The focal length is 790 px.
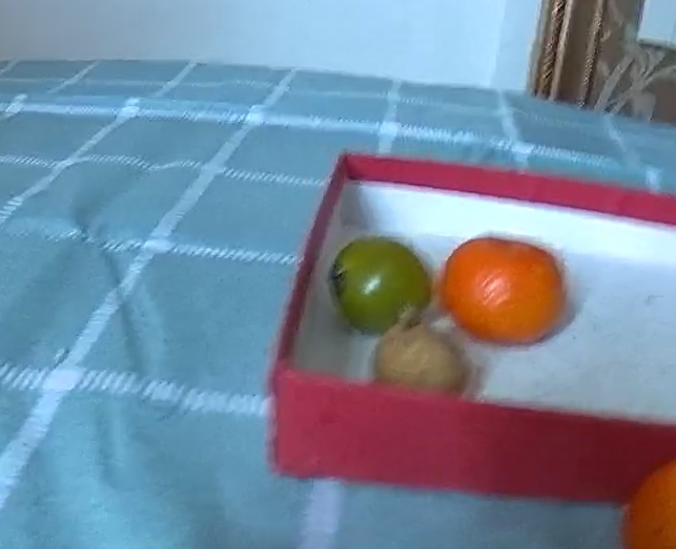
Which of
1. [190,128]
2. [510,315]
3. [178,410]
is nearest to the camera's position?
[178,410]

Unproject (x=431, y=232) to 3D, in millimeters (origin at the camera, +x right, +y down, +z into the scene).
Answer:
(43, -20, 360)

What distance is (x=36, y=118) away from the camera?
510 mm

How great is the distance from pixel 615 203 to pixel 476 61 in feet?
2.033

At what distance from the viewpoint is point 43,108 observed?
52.9 cm

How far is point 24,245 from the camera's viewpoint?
0.329 m

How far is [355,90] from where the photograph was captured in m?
0.621

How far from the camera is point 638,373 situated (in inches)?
10.45

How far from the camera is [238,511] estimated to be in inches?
7.68

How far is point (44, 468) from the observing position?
204mm

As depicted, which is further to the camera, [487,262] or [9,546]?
[487,262]

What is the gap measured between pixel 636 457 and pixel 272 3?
2.589ft

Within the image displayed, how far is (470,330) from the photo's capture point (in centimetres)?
26.9

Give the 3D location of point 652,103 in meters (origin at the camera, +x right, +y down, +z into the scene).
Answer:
(0.380, -0.222, 0.904)

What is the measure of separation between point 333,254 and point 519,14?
26.38 inches

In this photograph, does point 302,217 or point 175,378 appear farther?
point 302,217

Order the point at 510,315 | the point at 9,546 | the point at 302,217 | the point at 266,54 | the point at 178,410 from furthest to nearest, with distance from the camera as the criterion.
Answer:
the point at 266,54 → the point at 302,217 → the point at 510,315 → the point at 178,410 → the point at 9,546

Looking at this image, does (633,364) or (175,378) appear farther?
(633,364)

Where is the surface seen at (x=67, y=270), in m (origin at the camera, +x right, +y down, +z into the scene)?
(-0.111, -0.004, 0.309)

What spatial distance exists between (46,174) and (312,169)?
15.0 cm

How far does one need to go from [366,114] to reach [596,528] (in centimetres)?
41.1

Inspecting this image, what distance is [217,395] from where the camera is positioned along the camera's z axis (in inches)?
9.53

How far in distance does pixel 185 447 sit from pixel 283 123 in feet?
1.117
